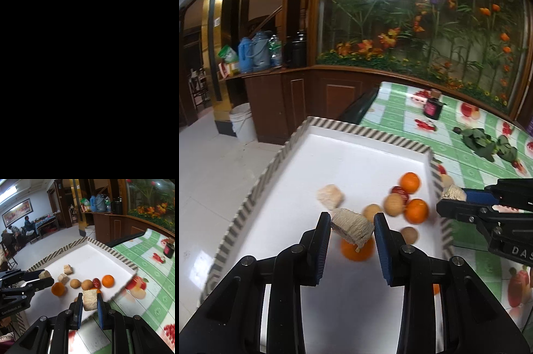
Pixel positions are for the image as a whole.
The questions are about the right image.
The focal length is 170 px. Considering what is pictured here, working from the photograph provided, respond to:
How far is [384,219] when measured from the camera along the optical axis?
0.372 feet

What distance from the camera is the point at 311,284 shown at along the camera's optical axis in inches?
2.61

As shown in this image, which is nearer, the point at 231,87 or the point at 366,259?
the point at 366,259

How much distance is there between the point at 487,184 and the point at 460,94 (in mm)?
1100

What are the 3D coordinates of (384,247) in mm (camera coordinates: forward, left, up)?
(86, -16, -39)

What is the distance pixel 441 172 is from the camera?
28.7cm

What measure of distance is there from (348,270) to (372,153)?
193 mm

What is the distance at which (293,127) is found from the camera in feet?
4.616

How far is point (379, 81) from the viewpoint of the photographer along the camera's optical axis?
1088mm

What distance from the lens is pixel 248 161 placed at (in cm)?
131.6

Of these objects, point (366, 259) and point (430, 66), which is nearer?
point (366, 259)

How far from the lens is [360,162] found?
0.263 meters

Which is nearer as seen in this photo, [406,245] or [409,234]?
[406,245]

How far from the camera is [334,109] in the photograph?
133.3 centimetres

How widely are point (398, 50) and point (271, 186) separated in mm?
1284

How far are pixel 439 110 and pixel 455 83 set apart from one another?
924 millimetres

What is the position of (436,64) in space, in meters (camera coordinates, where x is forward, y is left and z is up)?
(0.969, -0.619, 0.858)
